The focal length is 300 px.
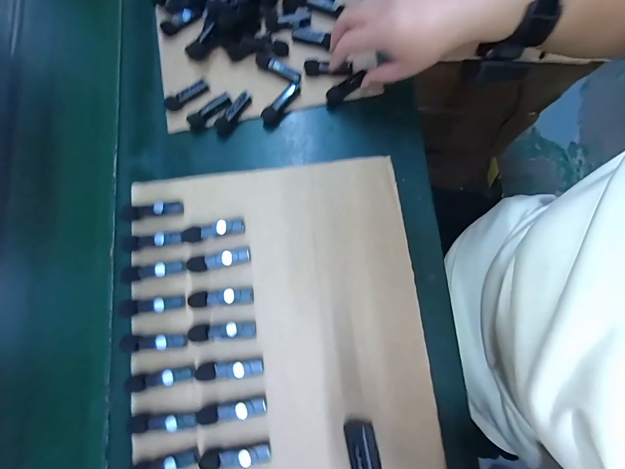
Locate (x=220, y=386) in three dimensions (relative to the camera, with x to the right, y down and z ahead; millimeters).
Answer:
(-90, 149, 283)

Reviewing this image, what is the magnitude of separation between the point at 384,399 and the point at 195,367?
7.37 inches

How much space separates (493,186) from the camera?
1.068 metres

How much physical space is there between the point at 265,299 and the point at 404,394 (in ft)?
0.534

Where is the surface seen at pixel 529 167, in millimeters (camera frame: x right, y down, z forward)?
(764, -237, 1078)

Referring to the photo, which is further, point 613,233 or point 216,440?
point 216,440

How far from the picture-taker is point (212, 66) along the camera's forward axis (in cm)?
40.2

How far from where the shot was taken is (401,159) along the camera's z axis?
384mm

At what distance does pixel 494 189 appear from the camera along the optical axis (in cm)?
106.2

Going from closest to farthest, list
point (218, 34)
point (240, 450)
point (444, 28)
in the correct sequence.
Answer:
point (240, 450), point (444, 28), point (218, 34)

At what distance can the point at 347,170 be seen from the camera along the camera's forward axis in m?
0.334

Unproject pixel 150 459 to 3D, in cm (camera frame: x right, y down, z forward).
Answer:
(-15.4, 21.5, 27.3)

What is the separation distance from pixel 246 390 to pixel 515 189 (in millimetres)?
1127

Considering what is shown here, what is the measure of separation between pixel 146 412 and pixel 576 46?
561 mm

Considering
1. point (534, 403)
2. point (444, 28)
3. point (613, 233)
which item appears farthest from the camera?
point (444, 28)

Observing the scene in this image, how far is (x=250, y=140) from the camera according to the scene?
38.7 centimetres

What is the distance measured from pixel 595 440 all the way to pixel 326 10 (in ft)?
1.692

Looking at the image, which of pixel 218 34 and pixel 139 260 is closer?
pixel 139 260

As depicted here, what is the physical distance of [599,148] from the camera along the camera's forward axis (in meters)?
1.068

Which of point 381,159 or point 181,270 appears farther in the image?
point 381,159

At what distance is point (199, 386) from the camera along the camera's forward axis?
0.282 m

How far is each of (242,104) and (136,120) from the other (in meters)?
0.148

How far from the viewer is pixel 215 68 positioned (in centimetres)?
40.3
